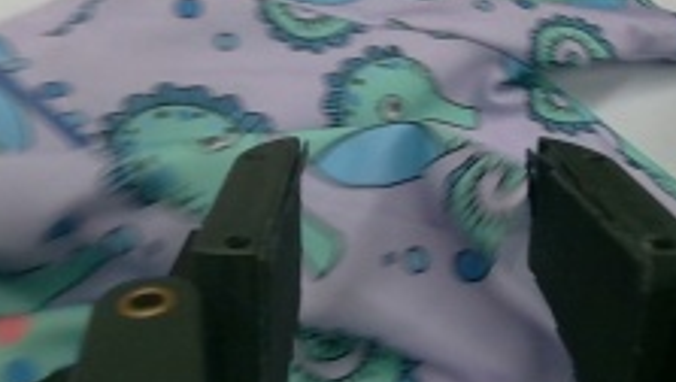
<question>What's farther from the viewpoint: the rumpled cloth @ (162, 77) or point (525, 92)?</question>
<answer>It would be point (525, 92).</answer>
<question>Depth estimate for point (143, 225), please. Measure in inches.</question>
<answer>That's 7.0in.</answer>
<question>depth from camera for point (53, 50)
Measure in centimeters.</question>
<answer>I'd estimate 20.6cm.</answer>
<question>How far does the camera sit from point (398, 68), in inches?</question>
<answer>Around 8.7in.</answer>
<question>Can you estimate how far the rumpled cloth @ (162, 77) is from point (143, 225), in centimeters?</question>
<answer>Close to 5.2cm.</answer>
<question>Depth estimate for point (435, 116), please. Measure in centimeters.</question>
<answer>23.4cm from the camera.</answer>
